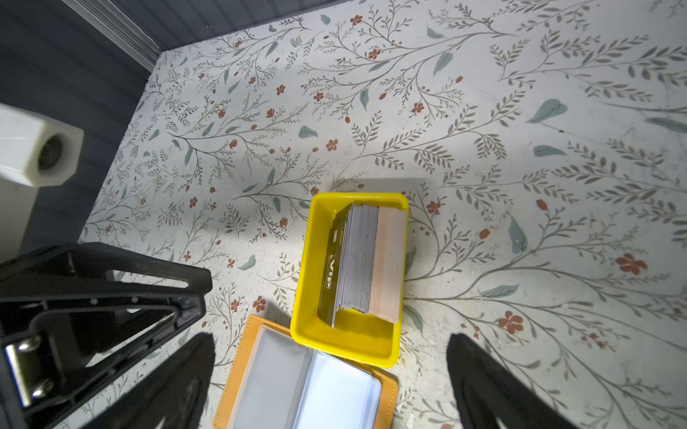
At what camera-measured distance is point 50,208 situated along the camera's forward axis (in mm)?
479

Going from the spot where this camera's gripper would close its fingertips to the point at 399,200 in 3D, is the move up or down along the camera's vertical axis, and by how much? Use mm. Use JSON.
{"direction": "up", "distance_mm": 58}

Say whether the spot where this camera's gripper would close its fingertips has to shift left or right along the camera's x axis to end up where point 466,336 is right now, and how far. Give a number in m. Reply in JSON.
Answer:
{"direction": "right", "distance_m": 0.051}

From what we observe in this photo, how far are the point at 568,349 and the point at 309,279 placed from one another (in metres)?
0.206

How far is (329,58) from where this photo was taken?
35.3cm

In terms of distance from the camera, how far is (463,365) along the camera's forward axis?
0.086 meters

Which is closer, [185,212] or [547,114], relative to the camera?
[547,114]

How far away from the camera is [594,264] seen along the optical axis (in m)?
0.182

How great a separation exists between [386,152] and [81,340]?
28.5 cm

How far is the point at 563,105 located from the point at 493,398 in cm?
26.5

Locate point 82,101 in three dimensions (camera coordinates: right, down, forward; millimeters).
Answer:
(-531, -216, 510)

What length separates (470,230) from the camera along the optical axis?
0.725 feet

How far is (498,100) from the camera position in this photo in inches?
9.62

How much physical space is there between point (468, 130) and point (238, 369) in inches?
13.19

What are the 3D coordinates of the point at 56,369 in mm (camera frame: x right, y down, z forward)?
(-127, 69, 110)

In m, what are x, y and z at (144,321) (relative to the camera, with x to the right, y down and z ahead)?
(-0.125, 0.070, 0.161)

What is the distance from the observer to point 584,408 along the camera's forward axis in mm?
164

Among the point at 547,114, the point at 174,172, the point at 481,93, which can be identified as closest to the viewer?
the point at 547,114

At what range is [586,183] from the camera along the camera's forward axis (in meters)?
0.199

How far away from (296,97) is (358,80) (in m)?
0.095

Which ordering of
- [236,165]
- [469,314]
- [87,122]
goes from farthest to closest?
1. [87,122]
2. [236,165]
3. [469,314]

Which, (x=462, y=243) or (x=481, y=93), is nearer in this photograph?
(x=462, y=243)

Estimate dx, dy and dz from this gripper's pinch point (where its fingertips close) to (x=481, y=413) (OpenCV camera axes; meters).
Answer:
(0.050, 0.012, -0.015)

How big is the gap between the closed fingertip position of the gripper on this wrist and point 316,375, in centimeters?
16.6

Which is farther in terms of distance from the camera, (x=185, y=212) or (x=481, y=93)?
(x=185, y=212)

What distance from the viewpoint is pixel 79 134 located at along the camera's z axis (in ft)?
0.456

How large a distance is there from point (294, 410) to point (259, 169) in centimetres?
26.6
